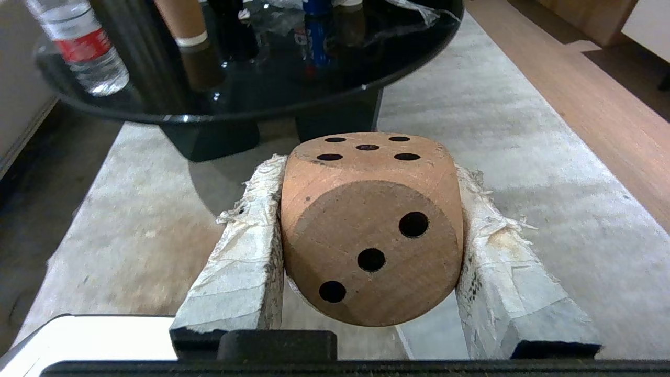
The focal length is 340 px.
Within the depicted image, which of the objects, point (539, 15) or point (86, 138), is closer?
point (86, 138)

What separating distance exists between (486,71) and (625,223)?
739mm

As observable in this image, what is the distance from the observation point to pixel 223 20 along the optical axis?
0.725 metres

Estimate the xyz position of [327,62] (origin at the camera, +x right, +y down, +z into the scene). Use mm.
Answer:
(-13, -227, 592)

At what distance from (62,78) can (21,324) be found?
1.888ft

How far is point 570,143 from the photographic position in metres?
1.038

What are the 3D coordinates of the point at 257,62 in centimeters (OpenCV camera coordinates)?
(-13.9, -23.0, 60.3)

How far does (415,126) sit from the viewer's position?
1.121 m

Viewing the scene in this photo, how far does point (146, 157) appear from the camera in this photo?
110.0cm

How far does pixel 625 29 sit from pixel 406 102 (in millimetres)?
901

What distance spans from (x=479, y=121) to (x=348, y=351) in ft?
2.798

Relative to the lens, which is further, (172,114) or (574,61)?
(574,61)

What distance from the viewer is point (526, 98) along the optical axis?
119.9 centimetres

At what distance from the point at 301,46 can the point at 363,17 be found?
0.170 metres

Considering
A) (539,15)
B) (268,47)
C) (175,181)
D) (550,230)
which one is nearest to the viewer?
(268,47)

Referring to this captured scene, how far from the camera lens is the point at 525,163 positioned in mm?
991

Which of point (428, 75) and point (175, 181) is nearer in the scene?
point (175, 181)

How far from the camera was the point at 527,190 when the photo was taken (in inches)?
36.45

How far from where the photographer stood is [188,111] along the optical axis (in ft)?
1.682

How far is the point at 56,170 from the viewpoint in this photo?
1081 millimetres

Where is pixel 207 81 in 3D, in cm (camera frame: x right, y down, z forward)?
(-21.7, -18.5, 57.1)

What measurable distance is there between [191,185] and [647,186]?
1.298 meters

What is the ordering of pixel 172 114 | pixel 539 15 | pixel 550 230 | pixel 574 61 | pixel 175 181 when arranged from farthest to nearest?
pixel 539 15 → pixel 574 61 → pixel 175 181 → pixel 550 230 → pixel 172 114
